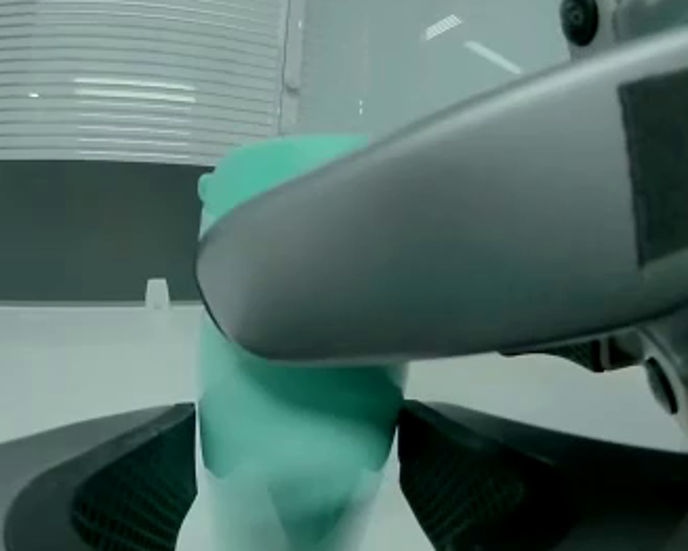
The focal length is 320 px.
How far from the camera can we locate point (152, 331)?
1.384 ft

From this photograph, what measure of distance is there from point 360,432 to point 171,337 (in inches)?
16.81

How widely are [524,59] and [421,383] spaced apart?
0.65 meters

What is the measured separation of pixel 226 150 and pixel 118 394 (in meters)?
0.43

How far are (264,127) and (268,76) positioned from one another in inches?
3.92

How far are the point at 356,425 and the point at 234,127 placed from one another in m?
0.57

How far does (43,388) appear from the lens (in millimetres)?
246

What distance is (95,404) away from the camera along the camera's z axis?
25.4 cm

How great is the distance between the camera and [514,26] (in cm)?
53.6

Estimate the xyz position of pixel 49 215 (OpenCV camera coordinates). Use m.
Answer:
(-0.467, -0.091, 0.375)

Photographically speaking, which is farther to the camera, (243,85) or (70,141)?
(243,85)

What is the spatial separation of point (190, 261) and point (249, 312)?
0.53 m

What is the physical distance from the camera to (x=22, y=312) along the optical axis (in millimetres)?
369

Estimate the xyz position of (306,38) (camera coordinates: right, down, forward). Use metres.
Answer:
(-0.063, -0.466, 0.528)

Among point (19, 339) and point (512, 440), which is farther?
point (19, 339)

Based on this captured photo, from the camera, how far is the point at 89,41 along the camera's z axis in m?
0.35

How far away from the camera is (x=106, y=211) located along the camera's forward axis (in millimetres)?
421

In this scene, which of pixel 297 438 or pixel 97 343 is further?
pixel 97 343

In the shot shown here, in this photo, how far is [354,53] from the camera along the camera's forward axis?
0.58 meters

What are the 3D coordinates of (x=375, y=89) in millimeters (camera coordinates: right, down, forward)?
(77, -401, 626)

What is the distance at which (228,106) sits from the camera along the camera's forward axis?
19.67 inches

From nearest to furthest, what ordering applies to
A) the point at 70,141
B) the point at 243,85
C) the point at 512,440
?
the point at 512,440
the point at 70,141
the point at 243,85

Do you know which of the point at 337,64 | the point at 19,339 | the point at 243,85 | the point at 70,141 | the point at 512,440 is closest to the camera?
the point at 512,440
